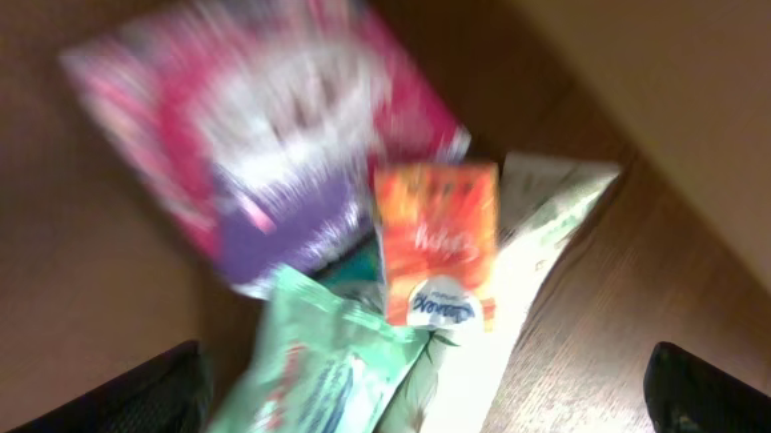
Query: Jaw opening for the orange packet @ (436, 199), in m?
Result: 0.047 metres.
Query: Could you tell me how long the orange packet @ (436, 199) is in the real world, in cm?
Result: 7.1 centimetres.
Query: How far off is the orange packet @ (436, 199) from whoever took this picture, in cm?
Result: 17.3 centimetres.
